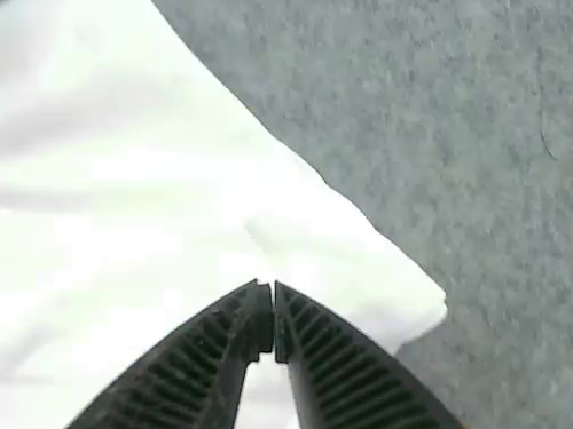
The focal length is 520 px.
<question>distance camera the spot at [37, 132]</question>
<answer>~19.0 cm</answer>
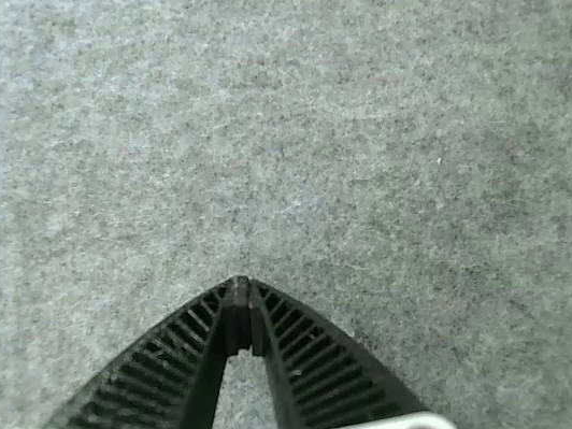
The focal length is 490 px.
<question>distance camera the spot at [340, 357]</question>
<answer>~9.5 cm</answer>
